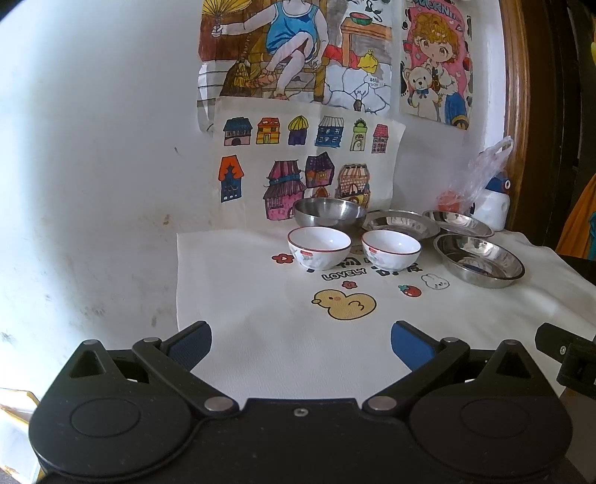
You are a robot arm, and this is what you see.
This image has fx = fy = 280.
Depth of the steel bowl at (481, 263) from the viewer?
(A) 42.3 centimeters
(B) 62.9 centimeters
(A)
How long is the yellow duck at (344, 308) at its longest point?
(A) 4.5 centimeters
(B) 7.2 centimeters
(B)
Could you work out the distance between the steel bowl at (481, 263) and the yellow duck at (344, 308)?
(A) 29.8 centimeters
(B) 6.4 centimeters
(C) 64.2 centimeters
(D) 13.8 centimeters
(A)
